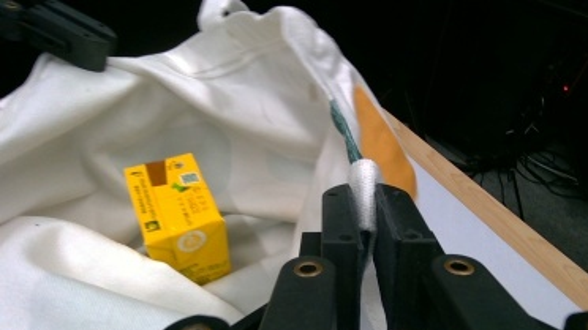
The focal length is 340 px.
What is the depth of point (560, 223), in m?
1.400
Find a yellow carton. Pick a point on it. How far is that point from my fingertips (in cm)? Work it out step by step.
Where the fingertips would meet: at (361, 215), depth ≈ 11.2 cm
Yellow carton: at (182, 223), depth ≈ 17.7 cm
Forward = object depth - fingertip depth = 17.7 - 11.2 = 6.5 cm
Right of the fingertips ≈ -8.7 cm
Down from the fingertips ≈ 0.9 cm
Total distance = √(forward² + right² + down²) = √(6.5² + (-8.7)² + 0.9²) = 10.9 cm
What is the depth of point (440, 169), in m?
0.454
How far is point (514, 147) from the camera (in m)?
1.587
